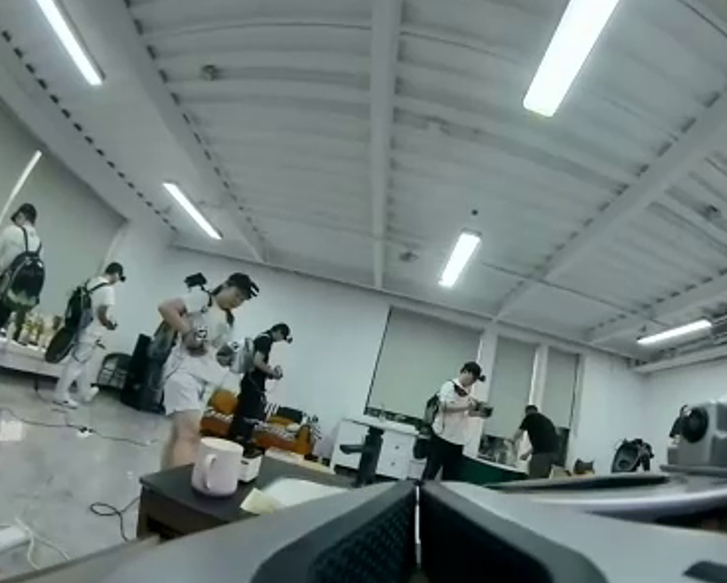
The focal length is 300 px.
Give me the depth of the point at 609,439.
[a] 3.3 metres
[b] 11.3 metres
[c] 20.6 metres
[d] 6.1 metres
-> [a] 3.3 metres
Guess how far the point at 506,194 is from the lens.
[a] 1.2 metres
[b] 2.4 metres
-> [b] 2.4 metres
What's the depth of the point at 433,101 in this frame?
[a] 3.1 metres
[b] 8.8 metres
[c] 1.8 metres
[d] 5.2 metres
-> [c] 1.8 metres
How far does the point at 650,348 lie from the point of view of this shot?
[a] 1.6 metres
[b] 3.3 metres
-> [b] 3.3 metres
Quick check: how far is the point at 609,439 from the point at 433,101?
[a] 5.1 metres
[b] 13.4 metres
[c] 3.2 metres
[d] 8.3 metres
-> [a] 5.1 metres
Looking at this photo, what's the depth of the point at 330,285?
[a] 4.8 metres
[b] 15.6 metres
[c] 8.6 metres
-> [a] 4.8 metres
